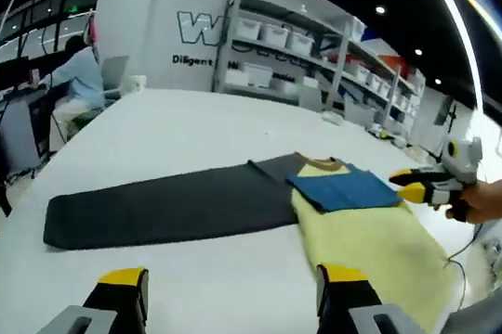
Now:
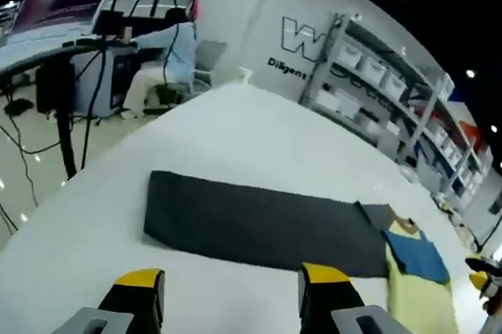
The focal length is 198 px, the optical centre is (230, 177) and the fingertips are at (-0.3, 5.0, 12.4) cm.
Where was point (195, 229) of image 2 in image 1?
[83, 231]
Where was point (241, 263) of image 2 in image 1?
[130, 245]
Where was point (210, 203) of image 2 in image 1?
[95, 208]
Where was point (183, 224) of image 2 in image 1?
[74, 230]
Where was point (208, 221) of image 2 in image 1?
[93, 222]
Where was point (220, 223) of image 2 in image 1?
[103, 220]
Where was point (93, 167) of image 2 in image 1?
[13, 214]
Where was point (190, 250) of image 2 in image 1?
[83, 248]
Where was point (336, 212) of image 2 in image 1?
[221, 179]
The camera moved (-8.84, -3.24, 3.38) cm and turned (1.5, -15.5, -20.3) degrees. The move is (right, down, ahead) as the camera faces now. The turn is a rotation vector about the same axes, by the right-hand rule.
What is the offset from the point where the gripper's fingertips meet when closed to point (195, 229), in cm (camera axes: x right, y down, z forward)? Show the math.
Same point in image 1: (83, 231)
Lens distortion: too large to triangulate
Estimated depth ≈ 16.3 cm
Right of the camera ≈ -3.0 cm
Down from the camera ≈ 4.4 cm
From the fingertips = (right, down, depth) − fingertips = (-3.0, 4.4, 16.3) − (-0.3, 5.0, 12.4) = (-2.7, -0.6, 3.9) cm
Would closing now pinch that exact spot? no
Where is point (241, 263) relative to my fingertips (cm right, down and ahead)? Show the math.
Same point in image 1: (130, 245)
Lens distortion: too large to triangulate
Estimated depth ≈ 15.3 cm
Right of the camera ≈ 0.9 cm
Down from the camera ≈ 7.1 cm
From the fingertips = (right, down, depth) − fingertips = (0.9, 7.1, 15.3) − (-0.3, 5.0, 12.4) = (1.2, 2.1, 2.9) cm
Would closing now pinch that exact spot? no
